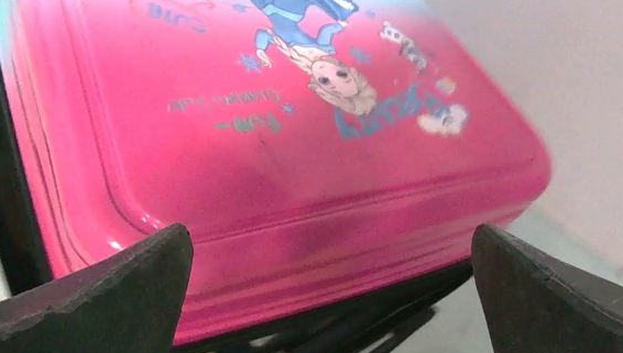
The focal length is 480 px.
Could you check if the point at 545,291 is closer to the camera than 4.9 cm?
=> Nope.
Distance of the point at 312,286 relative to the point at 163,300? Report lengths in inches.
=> 8
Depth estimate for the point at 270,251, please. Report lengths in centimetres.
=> 27
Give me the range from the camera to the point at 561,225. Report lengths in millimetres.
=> 716
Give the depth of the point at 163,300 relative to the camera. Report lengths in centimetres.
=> 13
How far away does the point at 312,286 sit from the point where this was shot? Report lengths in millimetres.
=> 310
